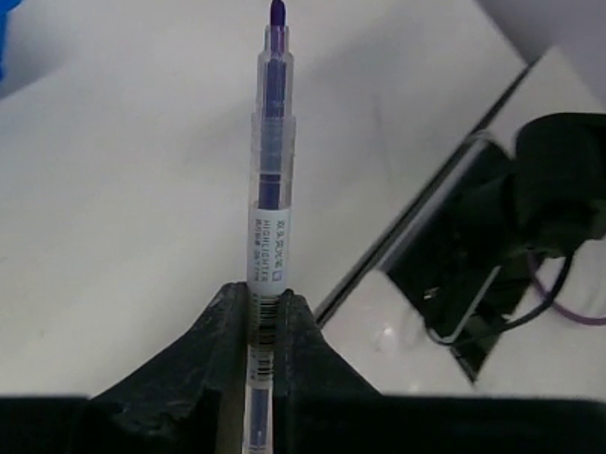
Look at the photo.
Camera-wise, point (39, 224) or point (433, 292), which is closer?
Point (39, 224).
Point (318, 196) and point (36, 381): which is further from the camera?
Point (318, 196).
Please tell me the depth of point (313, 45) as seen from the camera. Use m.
0.494 meters.
